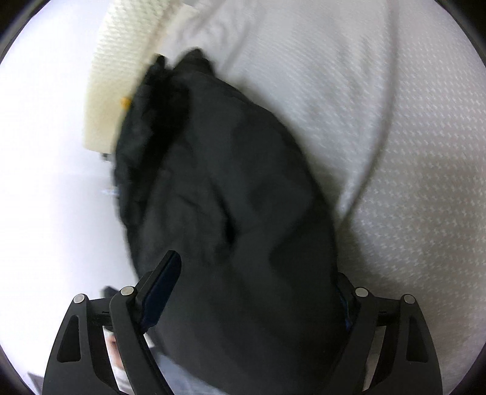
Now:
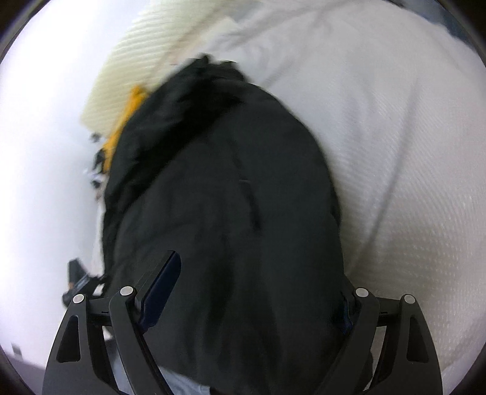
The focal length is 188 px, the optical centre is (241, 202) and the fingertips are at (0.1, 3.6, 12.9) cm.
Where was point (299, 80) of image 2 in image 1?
[258, 48]
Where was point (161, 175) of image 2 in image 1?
[154, 187]
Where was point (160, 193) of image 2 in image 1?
[155, 208]
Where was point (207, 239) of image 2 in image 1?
[194, 253]
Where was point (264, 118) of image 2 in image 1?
[217, 110]
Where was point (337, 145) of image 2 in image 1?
[304, 115]
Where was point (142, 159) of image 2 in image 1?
[135, 177]
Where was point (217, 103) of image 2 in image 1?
[179, 102]
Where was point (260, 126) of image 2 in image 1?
[215, 119]
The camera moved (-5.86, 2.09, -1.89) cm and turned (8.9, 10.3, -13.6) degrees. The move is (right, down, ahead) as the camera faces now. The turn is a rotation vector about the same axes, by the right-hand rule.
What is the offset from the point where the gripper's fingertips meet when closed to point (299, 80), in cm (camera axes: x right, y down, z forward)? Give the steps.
Same point in image 1: (258, 48)
Lens distortion: large, but it mostly cancels out here
With the camera's turn undone = (258, 48) rotated by (-8.9, -10.3, 13.6) degrees = (253, 97)
Parallax in x = 253 - 299 = -46 px
Pixels from centre = 253 - 241 = 12 px
Depth = (focal length * move right - pixels from centre * move ahead) / parallax = (188 * (-5.86) - 12 * (-1.89)) / (-46) = (-1101.68 - (-22.68)) / (-46) = -1079 / (-46) = 23.5 cm
Right of the camera ~ 8.9 cm
Down from the camera ~ -18.8 cm
From the fingertips = (right, down, depth) - fingertips = (8.9, -18.8, 23.5) - (0.1, 3.6, 12.9) = (8.8, -22.4, 10.6) cm
Between the fingers? no
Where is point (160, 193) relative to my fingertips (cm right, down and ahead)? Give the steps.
Same point in image 1: (155, 208)
Lens distortion: small
With the camera's turn undone = (155, 208) rotated by (-8.9, -10.3, 13.6) degrees = (107, 212)
Parallax in x = 107 - 160 = -53 px
Pixels from centre = 107 - 241 = -134 px
Depth = (focal length * move right - pixels from centre * move ahead) / parallax = (188 * (-5.86) - (-134) * (-1.89)) / (-53) = (-1101.68 - 253.26) / (-53) = -1354.94 / (-53) = 25.6 cm
Right of the camera ~ -11.9 cm
Down from the camera ~ -1.4 cm
From the fingertips = (right, down, depth) - fingertips = (-11.9, -1.4, 25.6) - (0.1, 3.6, 12.9) = (-12.0, -5.0, 12.7) cm
Between the fingers? no
